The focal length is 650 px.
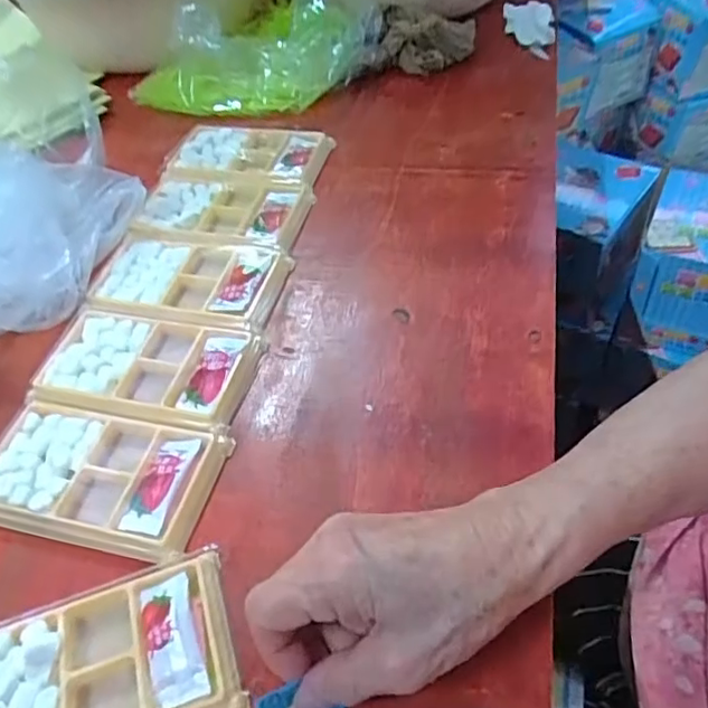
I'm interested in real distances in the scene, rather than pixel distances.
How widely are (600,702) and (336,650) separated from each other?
0.247 m

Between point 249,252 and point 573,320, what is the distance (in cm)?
46.3

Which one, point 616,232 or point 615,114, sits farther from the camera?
point 615,114

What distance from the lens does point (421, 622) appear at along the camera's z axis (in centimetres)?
24.5

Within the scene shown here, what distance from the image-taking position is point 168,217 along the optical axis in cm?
52.0

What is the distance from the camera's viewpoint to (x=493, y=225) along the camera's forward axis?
1.608ft

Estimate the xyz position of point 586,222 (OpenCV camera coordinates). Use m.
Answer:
(0.258, -0.146, 0.720)

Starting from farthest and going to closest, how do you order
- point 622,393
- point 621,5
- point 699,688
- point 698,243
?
point 621,5 → point 622,393 → point 698,243 → point 699,688

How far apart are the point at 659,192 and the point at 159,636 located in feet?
2.374

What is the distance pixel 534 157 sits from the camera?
534mm

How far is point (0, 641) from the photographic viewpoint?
1.008 feet

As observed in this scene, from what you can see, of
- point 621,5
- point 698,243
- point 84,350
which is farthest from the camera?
point 621,5

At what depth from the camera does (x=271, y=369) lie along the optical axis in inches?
16.58

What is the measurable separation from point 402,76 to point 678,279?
0.361m

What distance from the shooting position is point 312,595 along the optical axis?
25.2 cm

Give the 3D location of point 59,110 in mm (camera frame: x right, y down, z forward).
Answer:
(-259, -215, 573)

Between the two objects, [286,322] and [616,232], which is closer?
[286,322]

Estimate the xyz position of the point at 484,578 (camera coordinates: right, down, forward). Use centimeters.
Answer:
(5.1, 8.7, 25.2)

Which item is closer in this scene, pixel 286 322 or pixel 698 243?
pixel 286 322

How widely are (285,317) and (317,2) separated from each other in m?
0.334

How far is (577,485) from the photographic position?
284 millimetres

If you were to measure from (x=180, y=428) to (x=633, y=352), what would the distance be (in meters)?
0.644

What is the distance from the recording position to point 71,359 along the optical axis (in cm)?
42.7
